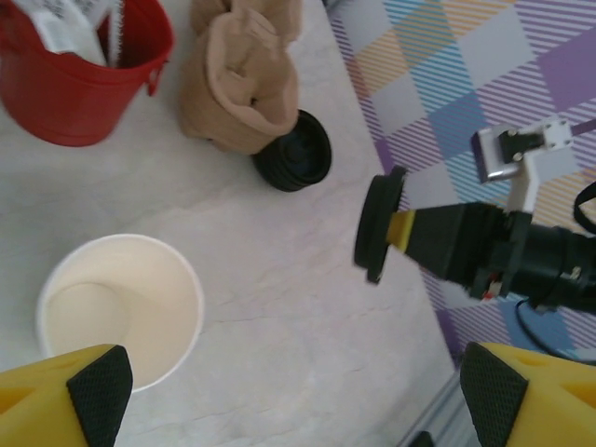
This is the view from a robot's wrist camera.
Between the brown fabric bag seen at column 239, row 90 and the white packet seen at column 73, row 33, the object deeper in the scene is the brown fabric bag.
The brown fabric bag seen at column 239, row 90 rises 0.105m from the tabletop.
